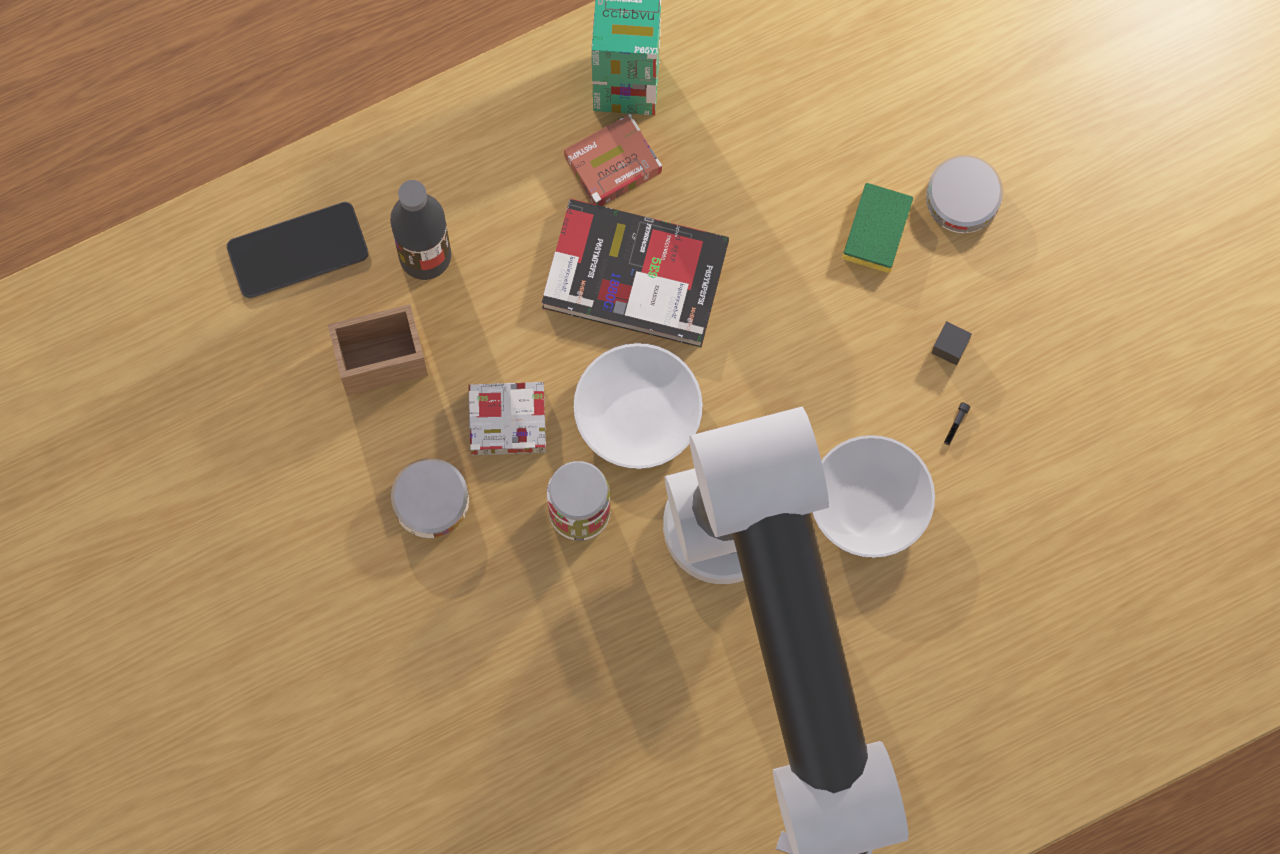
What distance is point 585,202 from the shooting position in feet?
12.397

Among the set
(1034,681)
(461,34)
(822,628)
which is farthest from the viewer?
(461,34)

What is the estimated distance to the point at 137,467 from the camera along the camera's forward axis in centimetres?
372.7

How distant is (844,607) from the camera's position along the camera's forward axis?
3.693 metres

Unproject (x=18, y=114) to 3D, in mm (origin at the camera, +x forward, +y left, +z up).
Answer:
(4775, 890, 447)

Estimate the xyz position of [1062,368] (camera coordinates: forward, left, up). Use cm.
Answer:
(375.7, -47.6, 6.6)

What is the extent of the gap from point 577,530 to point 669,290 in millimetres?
304

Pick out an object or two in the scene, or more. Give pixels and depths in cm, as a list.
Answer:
- phone (297, 249): 377.8 cm
- bowl (875, 496): 371.8 cm

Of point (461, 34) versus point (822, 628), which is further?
point (461, 34)

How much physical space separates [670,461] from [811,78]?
0.481m

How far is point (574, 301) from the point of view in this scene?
3.750m

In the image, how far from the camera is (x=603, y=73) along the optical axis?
3698 millimetres

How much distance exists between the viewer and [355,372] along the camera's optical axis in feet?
12.034

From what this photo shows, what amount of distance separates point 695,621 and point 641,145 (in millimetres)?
547

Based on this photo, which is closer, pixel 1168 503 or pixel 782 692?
pixel 782 692

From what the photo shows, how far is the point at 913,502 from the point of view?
3.708m

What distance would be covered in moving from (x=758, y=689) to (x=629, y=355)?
15.82 inches

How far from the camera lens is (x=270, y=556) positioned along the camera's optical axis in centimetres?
370.4
